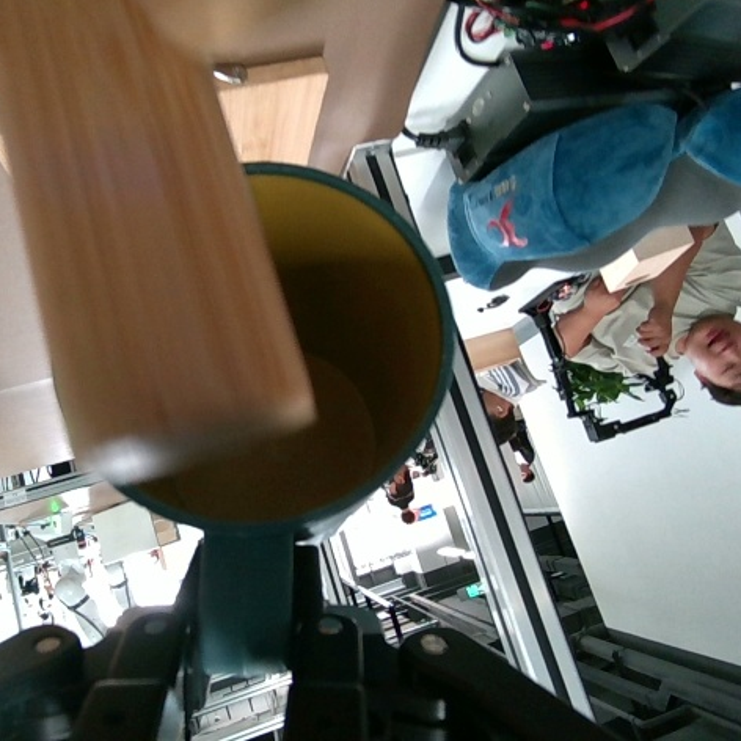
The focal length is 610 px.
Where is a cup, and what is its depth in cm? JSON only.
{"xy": [360, 278], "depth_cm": 15.4}
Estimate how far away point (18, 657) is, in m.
0.106
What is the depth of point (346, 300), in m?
0.166
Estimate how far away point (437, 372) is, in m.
0.128
